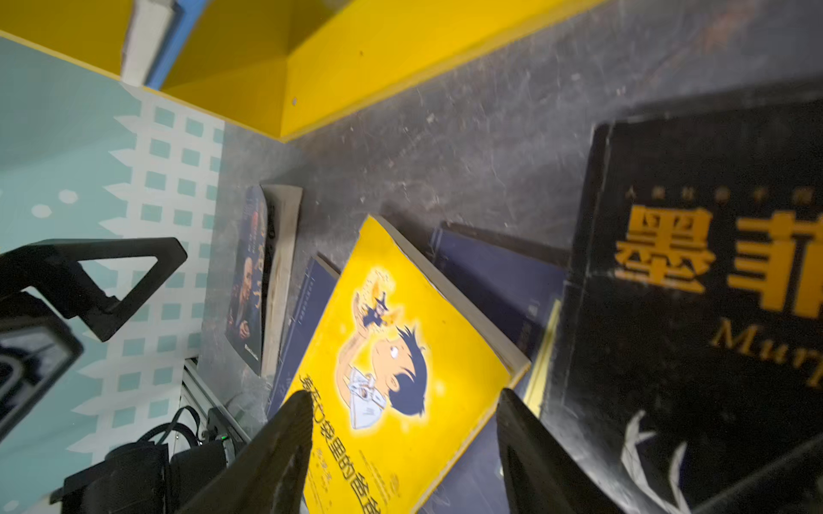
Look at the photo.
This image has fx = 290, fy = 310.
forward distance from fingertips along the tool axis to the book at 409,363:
0.066 metres.
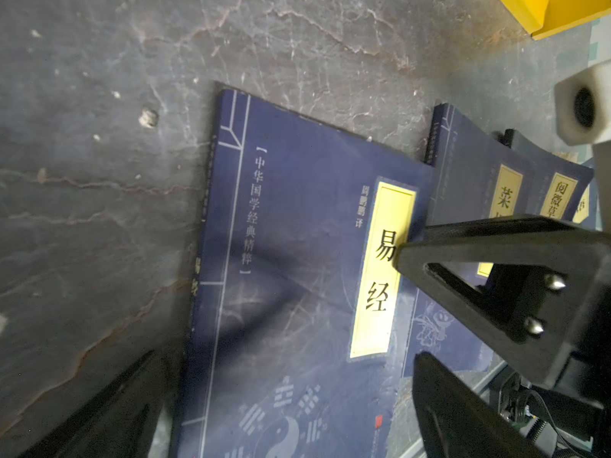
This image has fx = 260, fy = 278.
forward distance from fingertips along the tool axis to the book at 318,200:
0.048 metres.
